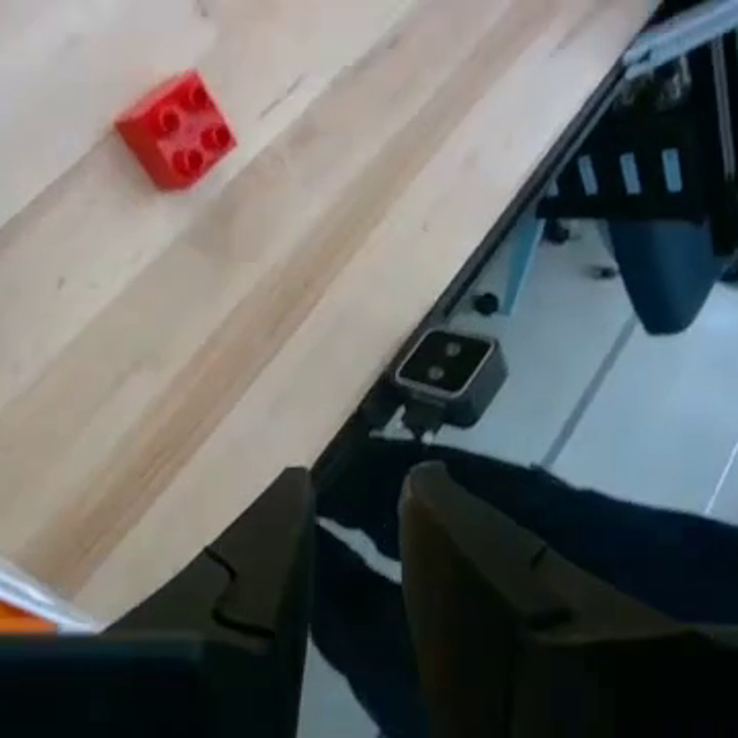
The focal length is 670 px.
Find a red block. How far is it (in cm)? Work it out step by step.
Location: (175, 132)
Opposite edges: (152, 93), (204, 171)
Apparent size = √((204 - 152)² + (171 - 93)²) = 94 px
Physical size ≈ 3.3 cm
Depth = focal length · physical size / apparent size = 670 · 3.3 / 94 = 23.5 cm
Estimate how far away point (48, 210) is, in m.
0.236
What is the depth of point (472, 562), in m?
0.072
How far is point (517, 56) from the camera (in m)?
0.405
